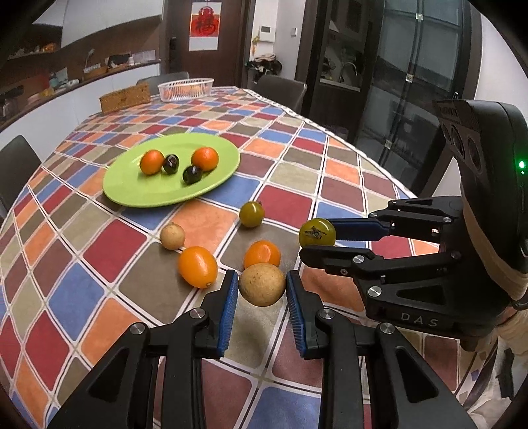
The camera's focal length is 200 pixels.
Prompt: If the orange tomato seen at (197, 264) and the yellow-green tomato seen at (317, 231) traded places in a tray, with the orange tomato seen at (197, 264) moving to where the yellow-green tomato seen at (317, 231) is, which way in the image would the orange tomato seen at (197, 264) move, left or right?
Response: Right.

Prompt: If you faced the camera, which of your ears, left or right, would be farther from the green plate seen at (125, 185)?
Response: Left.

